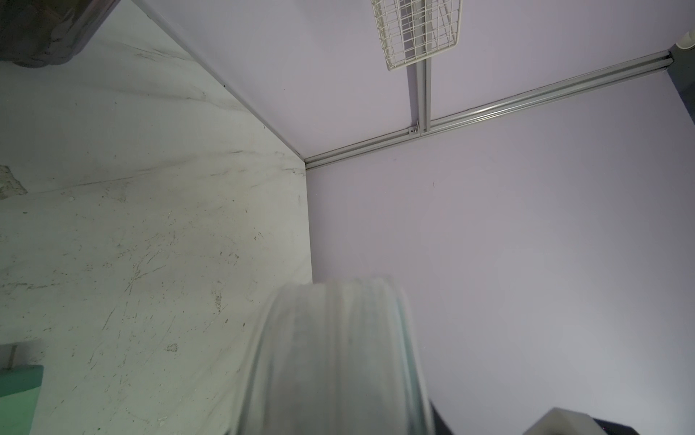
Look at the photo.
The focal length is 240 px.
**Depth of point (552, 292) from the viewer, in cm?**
57.7

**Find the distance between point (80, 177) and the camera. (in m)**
0.249

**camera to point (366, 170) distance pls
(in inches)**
31.4

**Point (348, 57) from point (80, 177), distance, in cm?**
45.8

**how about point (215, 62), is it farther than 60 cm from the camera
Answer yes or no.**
No

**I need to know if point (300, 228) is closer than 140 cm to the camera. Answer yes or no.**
Yes

